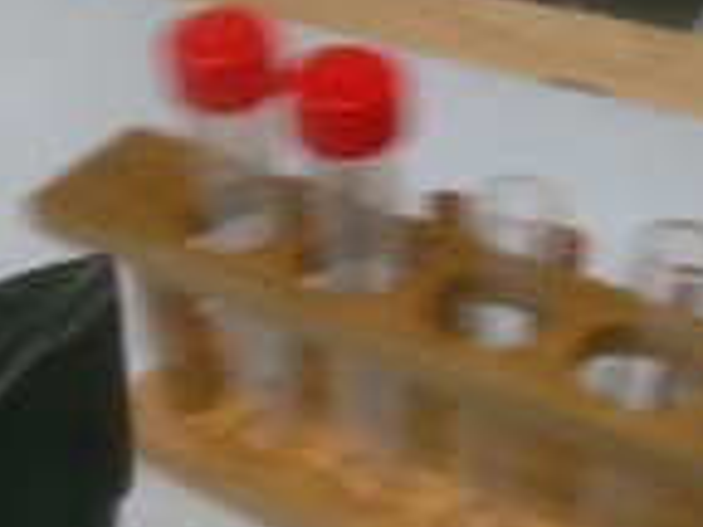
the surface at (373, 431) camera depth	0.24 meters
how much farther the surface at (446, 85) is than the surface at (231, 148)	0.22 meters
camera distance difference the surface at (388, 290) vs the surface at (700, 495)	0.03 meters
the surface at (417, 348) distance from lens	0.19 meters
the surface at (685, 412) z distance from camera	0.17 meters
